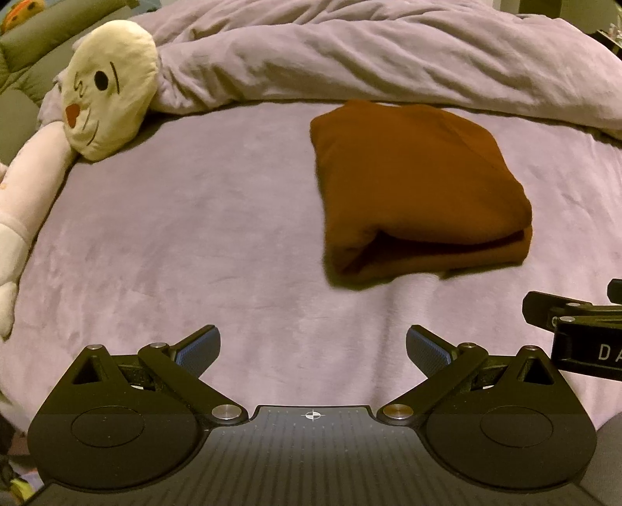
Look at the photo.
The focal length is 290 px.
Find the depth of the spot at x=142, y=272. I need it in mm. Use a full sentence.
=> Looking through the camera, the spot at x=142, y=272 is about 311 mm away.
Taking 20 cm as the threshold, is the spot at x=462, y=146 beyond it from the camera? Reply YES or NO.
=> YES.
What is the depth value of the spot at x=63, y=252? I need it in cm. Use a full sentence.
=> Measured from the camera, the spot at x=63, y=252 is 34.7 cm away.
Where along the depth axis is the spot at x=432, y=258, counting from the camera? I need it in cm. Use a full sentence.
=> The depth of the spot at x=432, y=258 is 25.5 cm.
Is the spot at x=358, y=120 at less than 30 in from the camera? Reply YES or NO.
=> YES.
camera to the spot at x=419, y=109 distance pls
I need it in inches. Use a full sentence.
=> Along the camera's viewing axis, the spot at x=419, y=109 is 13.7 in out.
